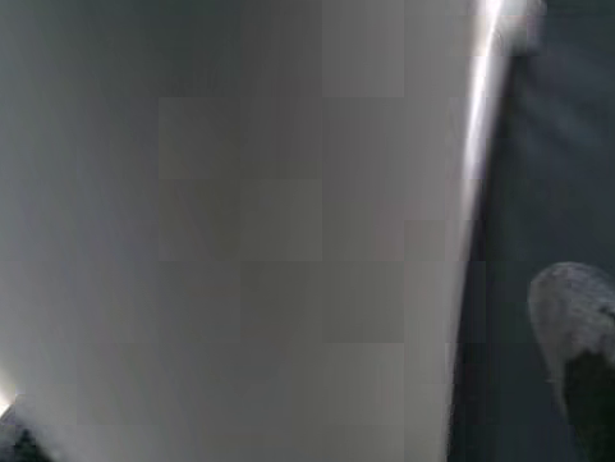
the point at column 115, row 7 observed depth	4.1 cm.
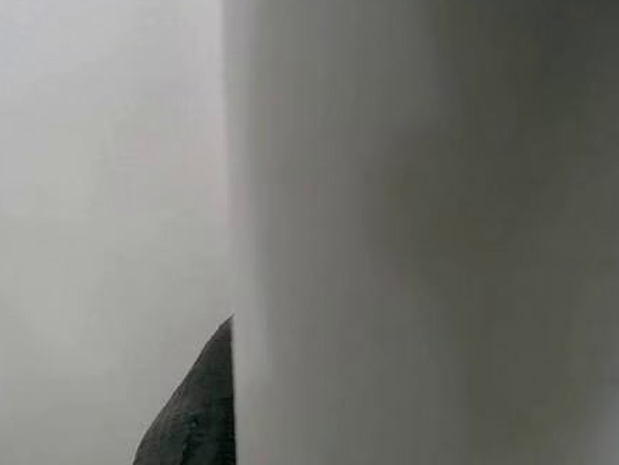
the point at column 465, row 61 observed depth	6.3 cm.
